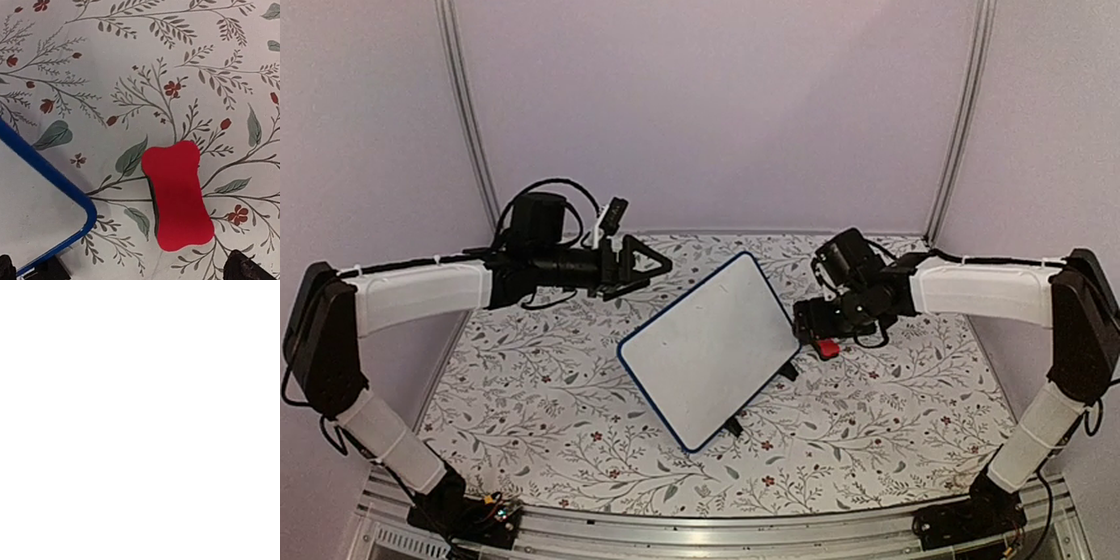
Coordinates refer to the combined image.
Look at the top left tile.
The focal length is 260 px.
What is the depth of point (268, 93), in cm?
18.1
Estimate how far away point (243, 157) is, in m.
0.176
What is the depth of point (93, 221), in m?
0.148
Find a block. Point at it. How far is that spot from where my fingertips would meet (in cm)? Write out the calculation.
Where the fingertips would meet: at (119, 269), depth ≈ 9.3 cm
Block: at (177, 195), depth ≈ 15.7 cm
Ahead = object depth − fingertip depth = 15.7 − 9.3 = 6.4 cm
Right of the fingertips ≈ 3.7 cm
Down from the fingertips ≈ -1.5 cm
Straight-line distance = √(ahead² + right² + down²) = √(6.4² + 3.7² + (-1.5)²) = 7.5 cm
